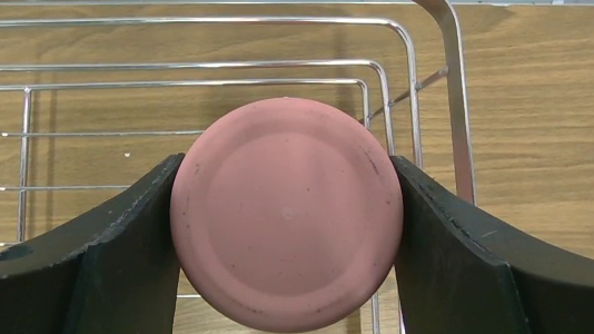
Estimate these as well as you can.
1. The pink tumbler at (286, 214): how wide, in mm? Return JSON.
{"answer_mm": 60}
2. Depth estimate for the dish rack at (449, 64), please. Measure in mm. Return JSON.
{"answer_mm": 172}
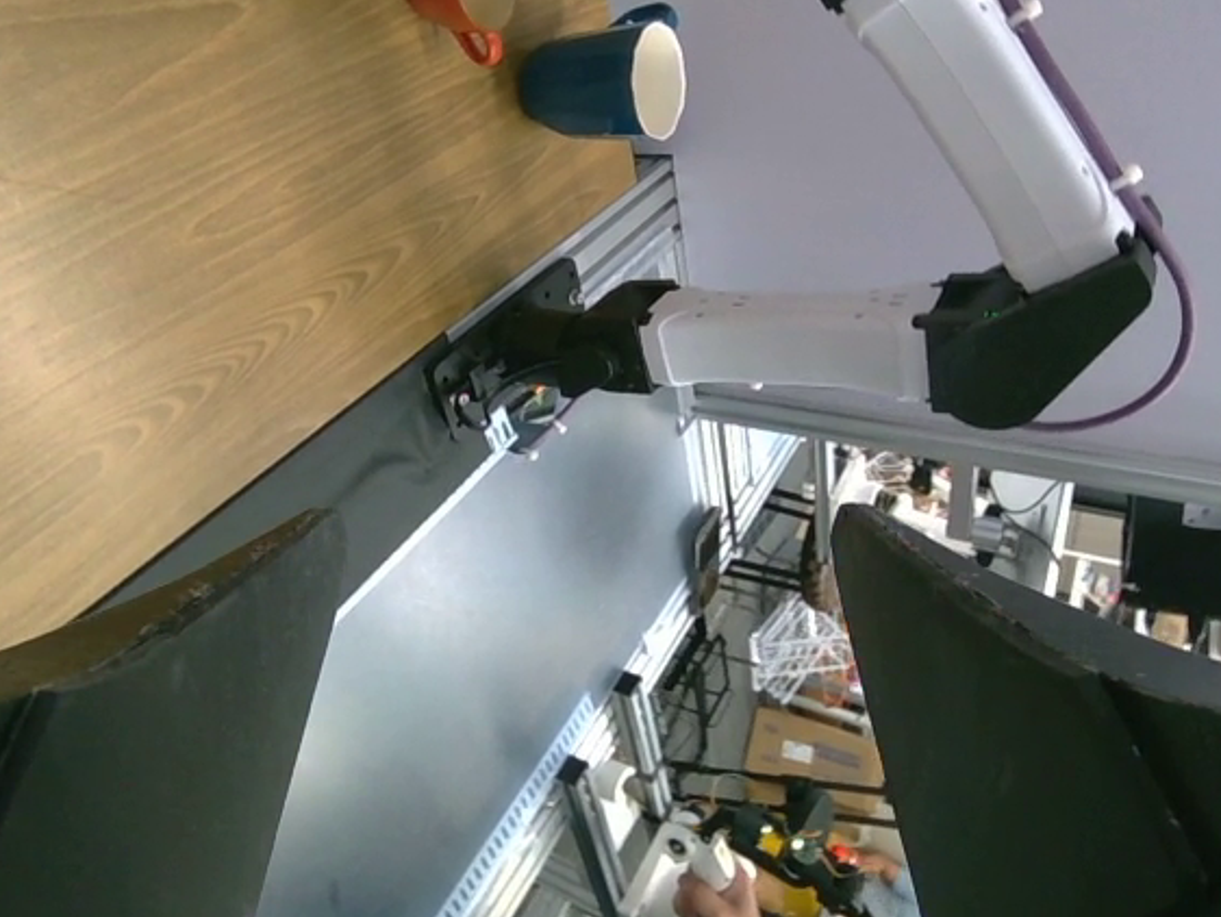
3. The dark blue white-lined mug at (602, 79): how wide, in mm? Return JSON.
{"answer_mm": 76}
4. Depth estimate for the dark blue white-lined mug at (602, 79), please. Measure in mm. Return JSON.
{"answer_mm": 620}
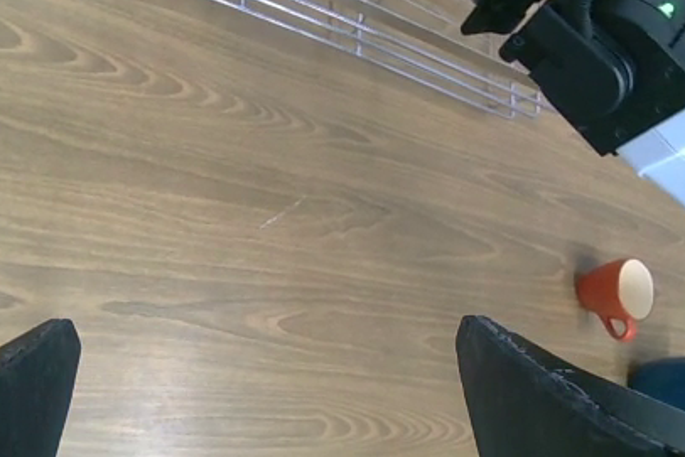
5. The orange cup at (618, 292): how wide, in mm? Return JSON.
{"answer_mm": 68}
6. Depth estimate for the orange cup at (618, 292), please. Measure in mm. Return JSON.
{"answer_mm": 651}
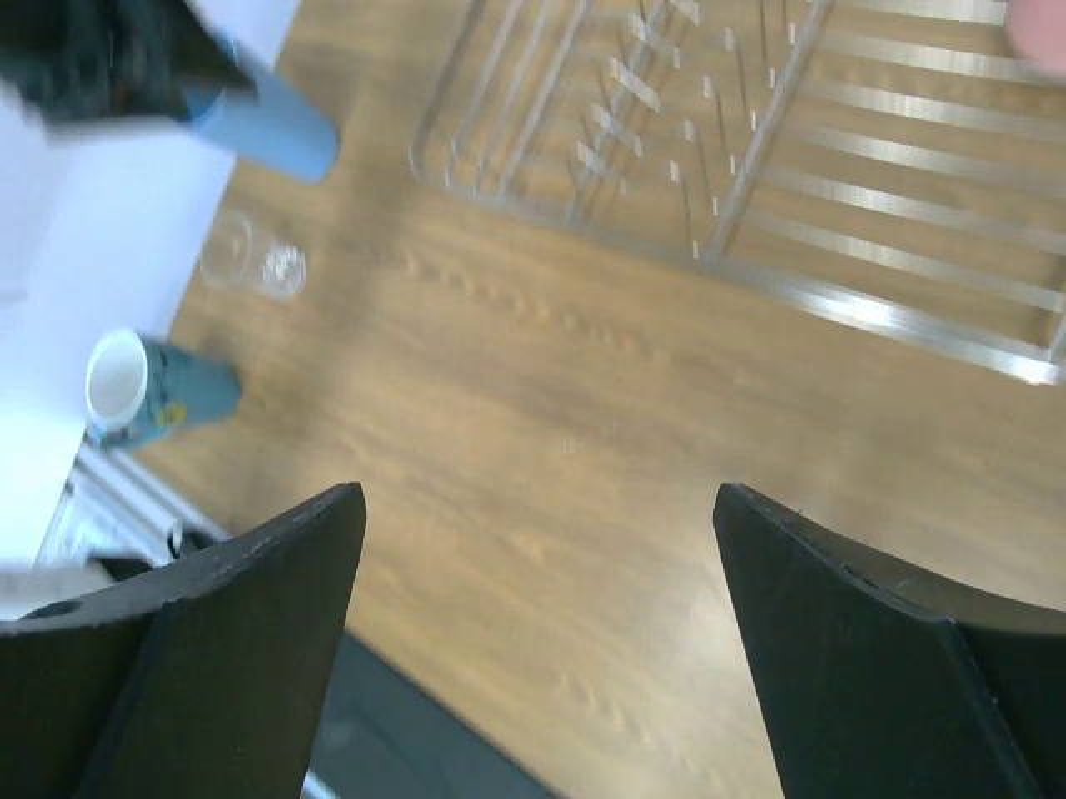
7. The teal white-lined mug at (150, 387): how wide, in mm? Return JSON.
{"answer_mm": 85}
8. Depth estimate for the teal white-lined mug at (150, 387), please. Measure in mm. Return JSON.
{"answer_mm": 528}
